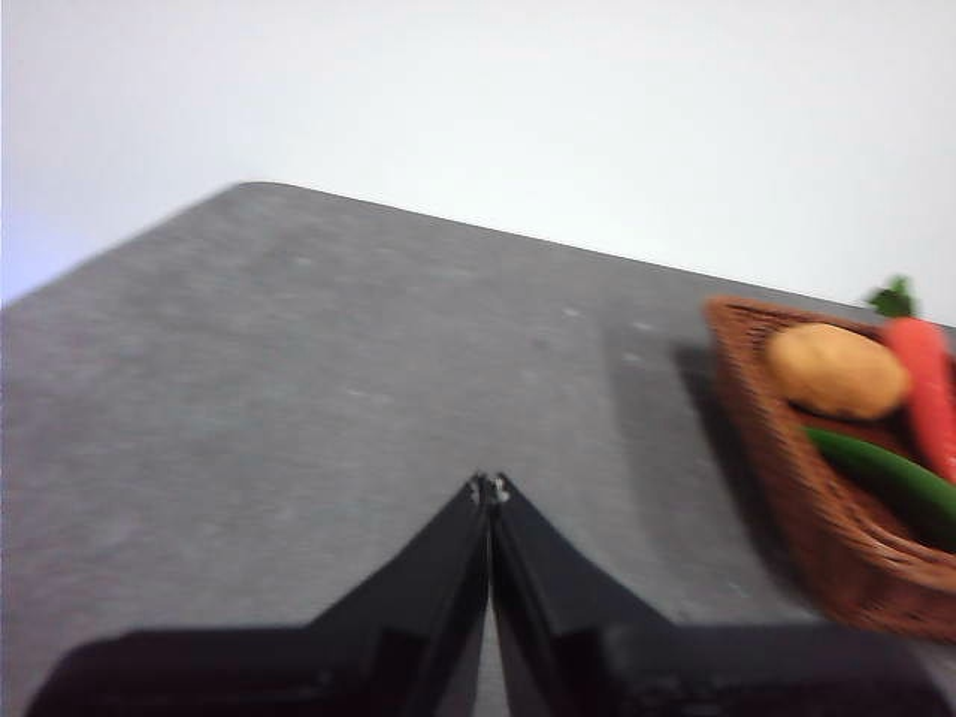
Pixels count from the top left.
Query: Move the basket at [874, 578], not the camera: which way, horizontally, gets it centred in the image? Format: JSON
Result: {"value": "left"}
Query: If the gripper picked up the basket at [874, 578], would it bring it closer to the camera or farther from the camera to place it at the potato? Format: JSON
Result: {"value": "farther"}
Query: Image-frame direction for moving the potato into line with the gripper: left or right? Format: JSON
Result: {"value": "left"}
Query: To land on the basket at [874, 578], should the potato move up or down on screen? Format: JSON
Result: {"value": "down"}
